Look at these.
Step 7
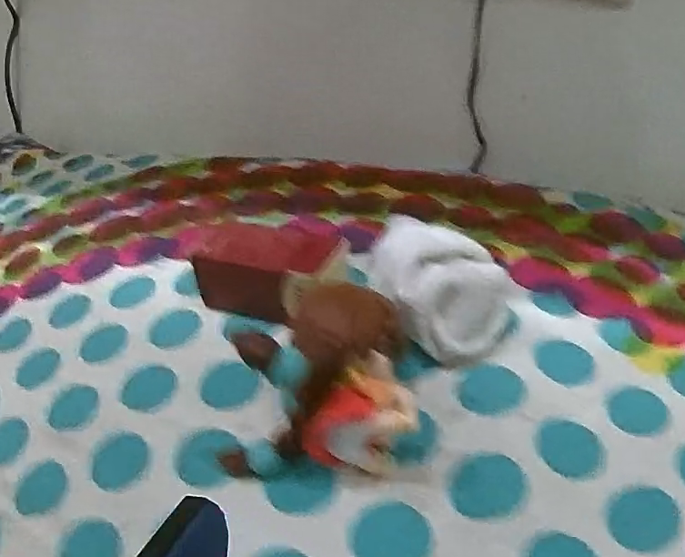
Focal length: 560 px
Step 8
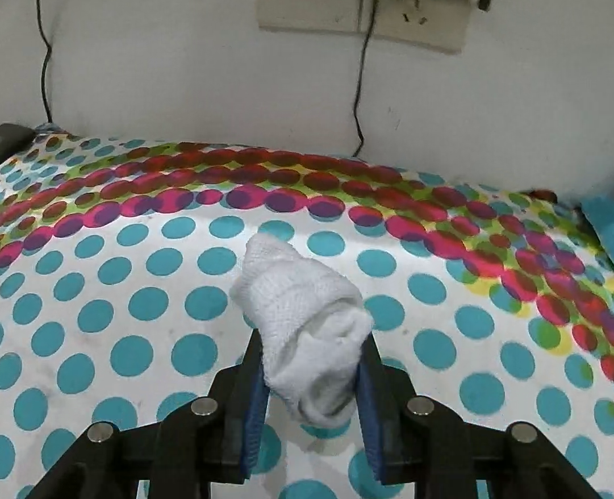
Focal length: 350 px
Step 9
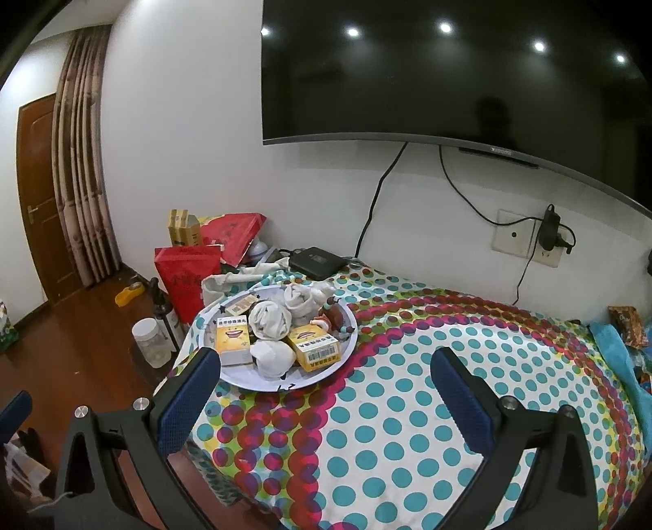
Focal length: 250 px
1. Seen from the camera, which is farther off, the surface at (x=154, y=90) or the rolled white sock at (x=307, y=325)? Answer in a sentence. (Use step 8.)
I'd go with the surface at (x=154, y=90).
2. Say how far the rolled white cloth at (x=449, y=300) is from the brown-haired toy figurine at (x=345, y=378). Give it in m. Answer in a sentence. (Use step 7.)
The distance is about 0.055 metres.
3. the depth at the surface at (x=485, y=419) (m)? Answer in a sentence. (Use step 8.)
Its depth is about 0.134 metres.
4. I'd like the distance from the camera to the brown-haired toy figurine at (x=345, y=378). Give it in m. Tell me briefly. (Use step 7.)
Roughly 0.158 metres from the viewpoint.
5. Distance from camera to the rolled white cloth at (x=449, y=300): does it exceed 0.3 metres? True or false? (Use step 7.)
False
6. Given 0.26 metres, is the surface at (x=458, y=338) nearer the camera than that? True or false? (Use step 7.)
True
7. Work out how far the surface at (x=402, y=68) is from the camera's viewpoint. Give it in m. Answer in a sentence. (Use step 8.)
The camera is 0.253 metres from the surface at (x=402, y=68).
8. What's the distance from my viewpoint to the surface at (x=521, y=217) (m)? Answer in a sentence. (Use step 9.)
The camera is 0.372 metres from the surface at (x=521, y=217).
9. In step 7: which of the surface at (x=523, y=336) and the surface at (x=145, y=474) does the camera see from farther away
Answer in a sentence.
The surface at (x=523, y=336) sits farther back.
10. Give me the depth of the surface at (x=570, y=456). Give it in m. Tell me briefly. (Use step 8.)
Close to 0.111 metres.
